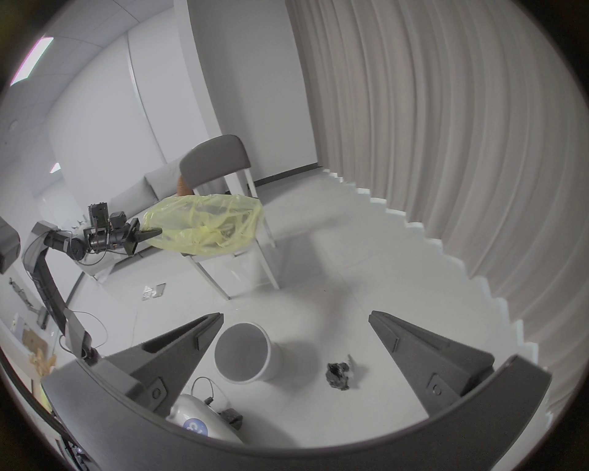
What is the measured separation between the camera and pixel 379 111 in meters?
0.925

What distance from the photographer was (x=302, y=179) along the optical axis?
2.152 m

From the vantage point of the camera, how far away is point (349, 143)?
1428 millimetres

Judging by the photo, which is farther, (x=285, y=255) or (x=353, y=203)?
(x=353, y=203)

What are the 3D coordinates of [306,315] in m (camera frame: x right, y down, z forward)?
(0.064, 0.407, 0.751)

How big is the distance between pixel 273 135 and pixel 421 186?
1.897 m

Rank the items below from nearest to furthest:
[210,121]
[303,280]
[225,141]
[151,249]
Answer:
[225,141] → [303,280] → [210,121] → [151,249]

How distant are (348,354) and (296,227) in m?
0.980

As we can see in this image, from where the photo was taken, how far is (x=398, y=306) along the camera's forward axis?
0.663 m

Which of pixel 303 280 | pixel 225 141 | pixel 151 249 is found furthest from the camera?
pixel 151 249

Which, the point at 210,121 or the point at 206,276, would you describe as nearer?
the point at 206,276

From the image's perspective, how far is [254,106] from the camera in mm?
1676

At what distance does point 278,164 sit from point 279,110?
76.2cm

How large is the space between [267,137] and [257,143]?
0.511 ft

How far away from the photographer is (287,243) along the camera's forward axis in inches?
47.25

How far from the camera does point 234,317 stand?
31.93 inches

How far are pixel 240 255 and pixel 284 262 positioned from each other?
1.239 ft

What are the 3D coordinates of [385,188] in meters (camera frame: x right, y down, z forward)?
(0.811, -0.417, 1.257)

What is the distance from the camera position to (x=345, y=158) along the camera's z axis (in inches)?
62.18

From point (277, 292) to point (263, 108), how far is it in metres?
2.182

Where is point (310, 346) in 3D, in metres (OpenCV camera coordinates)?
(0.077, 0.504, 0.633)

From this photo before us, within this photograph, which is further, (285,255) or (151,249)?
(151,249)

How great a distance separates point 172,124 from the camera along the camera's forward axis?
148.0 centimetres
